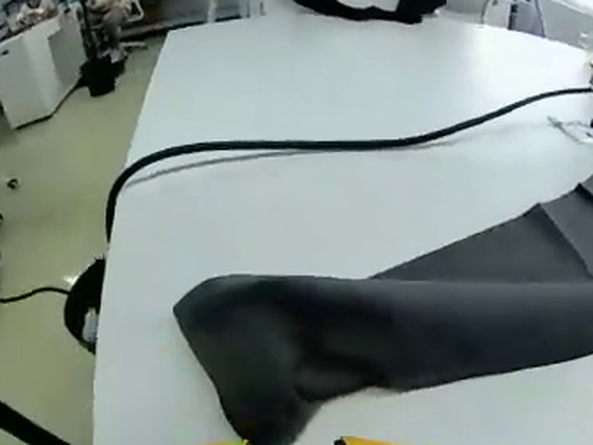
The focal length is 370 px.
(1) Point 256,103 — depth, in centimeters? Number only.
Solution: 34.2
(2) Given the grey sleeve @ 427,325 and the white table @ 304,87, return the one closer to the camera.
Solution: grey sleeve
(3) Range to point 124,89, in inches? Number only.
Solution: 104.1
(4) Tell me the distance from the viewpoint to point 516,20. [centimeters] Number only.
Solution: 252.8
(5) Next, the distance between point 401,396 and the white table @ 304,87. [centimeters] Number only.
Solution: 31.9
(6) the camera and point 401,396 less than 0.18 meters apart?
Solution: Yes
